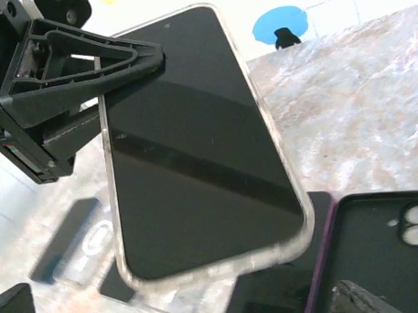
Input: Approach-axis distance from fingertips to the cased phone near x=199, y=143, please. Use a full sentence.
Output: Measured along the approach axis, the fingertips are short of the cased phone near x=199, y=143 by 0.073 m.
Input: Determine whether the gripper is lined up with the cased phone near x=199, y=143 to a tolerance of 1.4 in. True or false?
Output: true
